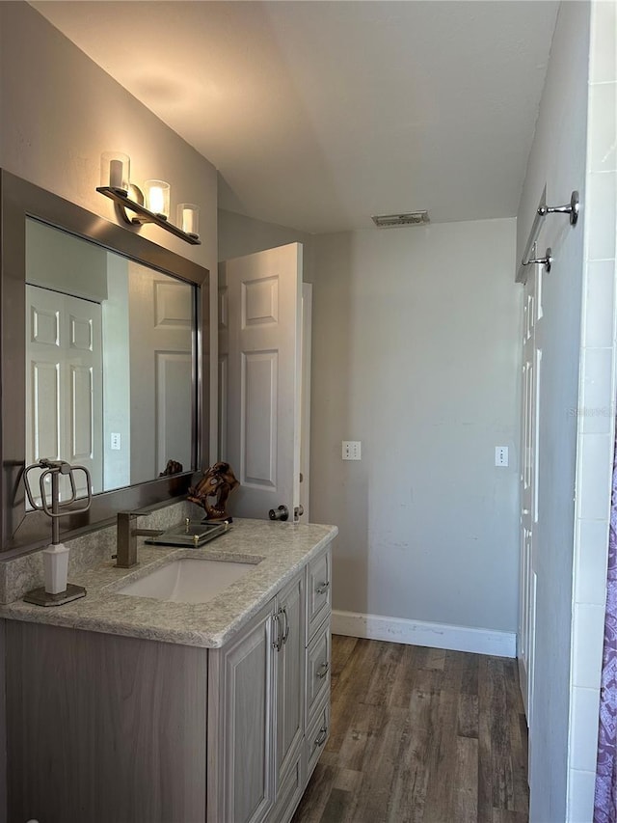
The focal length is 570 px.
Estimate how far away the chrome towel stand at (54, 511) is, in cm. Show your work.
Endpoints: (56, 459), (58, 605)
True size: about 36.6 cm
Size in the image = sqrt((58 - 56)^2 + (605 - 459)^2) = 146 px
Depth = focal length * true size / size in the image = 570 * 36.6 / 146 = 142.9 cm
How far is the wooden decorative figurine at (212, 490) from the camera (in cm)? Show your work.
Endpoints: (189, 501), (229, 464)
True size: about 21.6 cm
Size in the image = sqrt((229 - 189)^2 + (501 - 464)^2) = 54 px
Depth = focal length * true size / size in the image = 570 * 21.6 / 54 = 228.0 cm
